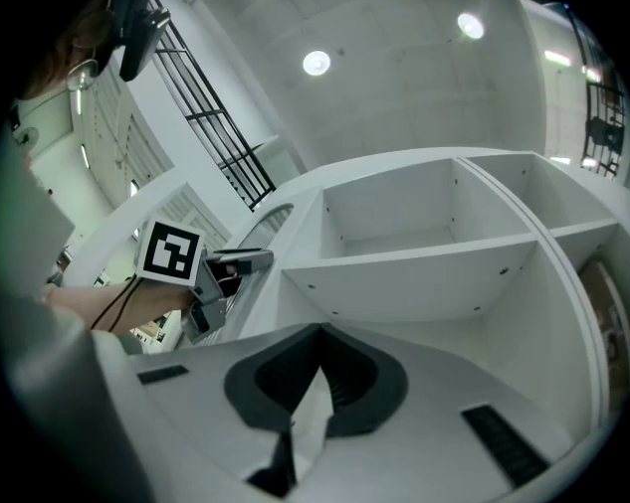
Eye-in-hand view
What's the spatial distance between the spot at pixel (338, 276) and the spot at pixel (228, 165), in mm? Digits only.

2401

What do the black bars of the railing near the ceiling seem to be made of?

Painted metal

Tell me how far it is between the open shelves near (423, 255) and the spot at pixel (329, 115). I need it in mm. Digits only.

4458

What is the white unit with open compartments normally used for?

Storing or displaying things

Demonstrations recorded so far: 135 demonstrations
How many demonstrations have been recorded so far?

So far, 135 demonstrations have been recorded.

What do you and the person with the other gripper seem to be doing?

Working at a white cabinet with hand-held grippers

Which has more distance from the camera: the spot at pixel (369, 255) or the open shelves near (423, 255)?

spot at pixel (369, 255)

